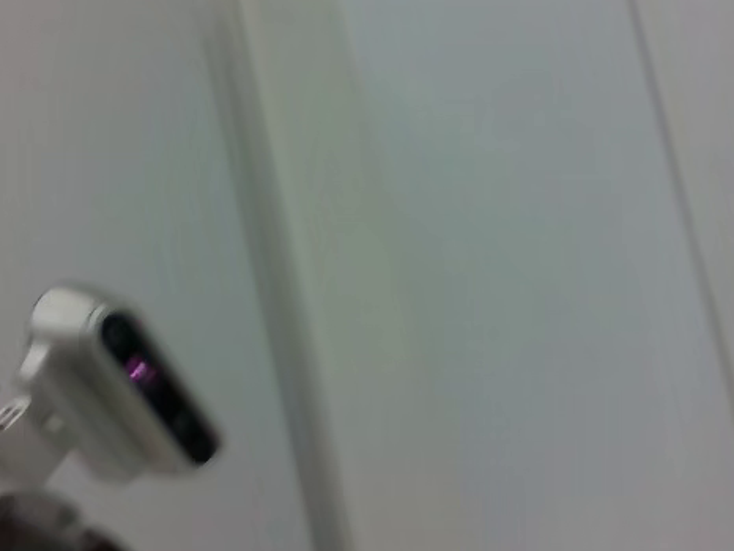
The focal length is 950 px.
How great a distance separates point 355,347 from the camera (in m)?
0.959

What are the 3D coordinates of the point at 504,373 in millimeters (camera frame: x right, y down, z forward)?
(103, 73, 713)

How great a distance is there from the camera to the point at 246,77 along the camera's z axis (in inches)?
42.51

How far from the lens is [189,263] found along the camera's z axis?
3.955 feet

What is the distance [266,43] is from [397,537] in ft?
1.719

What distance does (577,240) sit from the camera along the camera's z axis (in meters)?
0.605

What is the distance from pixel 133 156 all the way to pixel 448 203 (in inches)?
23.84

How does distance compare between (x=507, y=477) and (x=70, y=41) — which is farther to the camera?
(x=70, y=41)

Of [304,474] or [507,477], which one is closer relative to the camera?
[507,477]

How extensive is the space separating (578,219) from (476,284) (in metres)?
0.139

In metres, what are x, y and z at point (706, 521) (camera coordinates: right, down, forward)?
(0.194, 0.141, 0.555)

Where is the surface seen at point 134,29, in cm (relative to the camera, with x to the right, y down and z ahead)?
(-29.2, -31.0, 120.0)

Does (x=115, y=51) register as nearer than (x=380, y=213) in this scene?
No

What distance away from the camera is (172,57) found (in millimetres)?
1192

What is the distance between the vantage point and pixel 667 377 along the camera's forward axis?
21.98 inches

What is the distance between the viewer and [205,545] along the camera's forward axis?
123.0cm

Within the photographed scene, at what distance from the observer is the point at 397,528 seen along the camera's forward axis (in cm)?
95.2

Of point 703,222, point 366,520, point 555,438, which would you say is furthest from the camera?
point 366,520

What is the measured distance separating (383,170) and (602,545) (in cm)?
35.1

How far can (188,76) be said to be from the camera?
1190mm

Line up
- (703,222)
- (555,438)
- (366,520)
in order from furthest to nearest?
(366,520) > (555,438) > (703,222)

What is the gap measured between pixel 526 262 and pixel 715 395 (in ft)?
0.556

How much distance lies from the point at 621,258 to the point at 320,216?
17.57 inches
